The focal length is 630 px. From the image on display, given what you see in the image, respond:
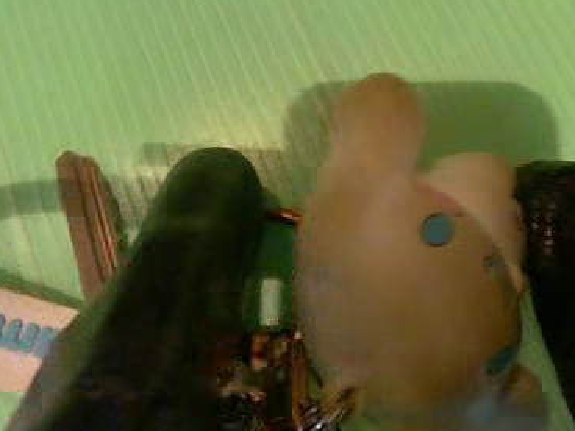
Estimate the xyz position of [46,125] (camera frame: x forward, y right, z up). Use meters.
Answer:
(0.119, -0.044, 0.017)

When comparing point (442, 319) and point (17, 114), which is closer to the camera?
point (442, 319)

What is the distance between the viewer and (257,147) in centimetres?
10.8

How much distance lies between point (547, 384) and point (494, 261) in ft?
0.07

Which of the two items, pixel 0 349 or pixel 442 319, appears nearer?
pixel 442 319

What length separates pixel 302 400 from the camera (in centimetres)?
9.0

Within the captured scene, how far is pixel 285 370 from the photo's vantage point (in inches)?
3.58

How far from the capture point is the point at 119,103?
4.65 inches

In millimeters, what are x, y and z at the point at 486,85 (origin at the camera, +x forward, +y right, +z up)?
(106, 34, 23)

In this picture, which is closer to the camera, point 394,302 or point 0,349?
point 394,302

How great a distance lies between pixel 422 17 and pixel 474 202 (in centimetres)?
4.9

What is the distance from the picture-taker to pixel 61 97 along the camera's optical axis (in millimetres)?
120

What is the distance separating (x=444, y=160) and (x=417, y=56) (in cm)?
2.9

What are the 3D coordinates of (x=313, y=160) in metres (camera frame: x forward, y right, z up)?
(0.107, 0.004, 0.009)

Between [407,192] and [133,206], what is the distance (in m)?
0.05

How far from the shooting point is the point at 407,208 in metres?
0.08

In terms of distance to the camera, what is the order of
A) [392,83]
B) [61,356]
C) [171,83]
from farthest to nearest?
[171,83], [392,83], [61,356]

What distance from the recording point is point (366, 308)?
0.259ft

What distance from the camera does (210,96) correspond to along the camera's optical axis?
0.12 metres

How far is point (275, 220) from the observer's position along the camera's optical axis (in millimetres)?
104

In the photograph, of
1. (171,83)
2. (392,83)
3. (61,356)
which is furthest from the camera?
(171,83)
